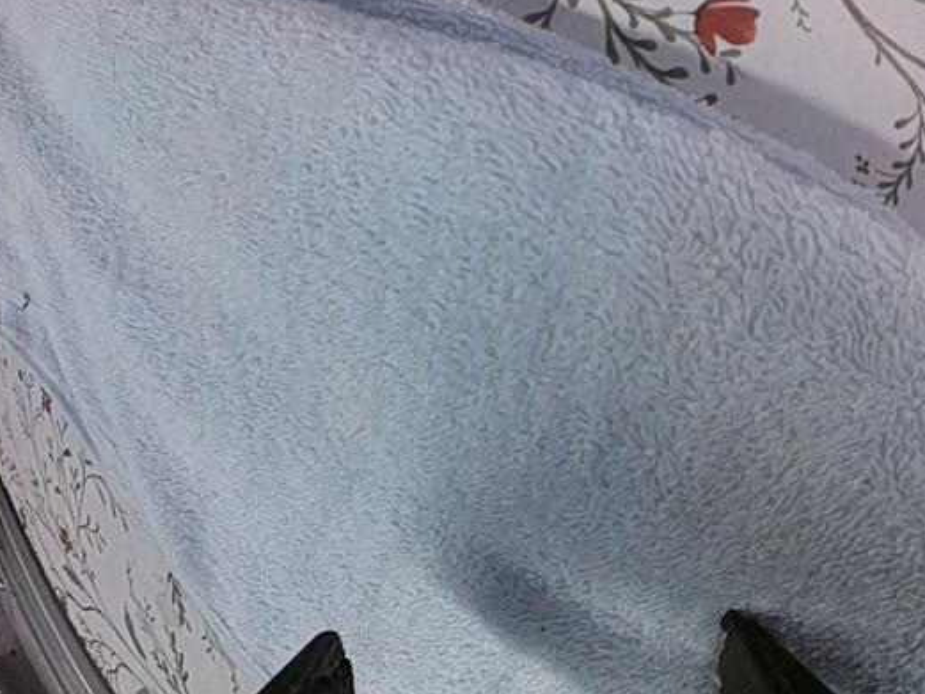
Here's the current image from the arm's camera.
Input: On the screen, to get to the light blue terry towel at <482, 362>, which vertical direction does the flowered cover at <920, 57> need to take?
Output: down
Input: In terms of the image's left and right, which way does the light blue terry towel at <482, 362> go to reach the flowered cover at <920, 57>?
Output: right
